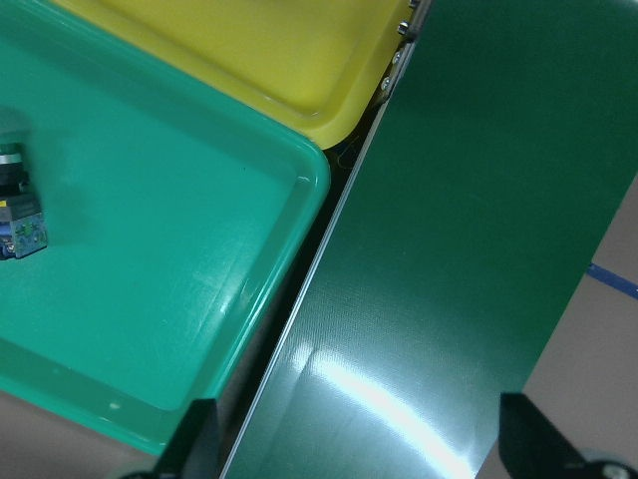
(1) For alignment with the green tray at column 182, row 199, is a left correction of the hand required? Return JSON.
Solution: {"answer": true}
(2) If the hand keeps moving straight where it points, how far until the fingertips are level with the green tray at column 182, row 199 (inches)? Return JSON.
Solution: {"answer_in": 6.7}
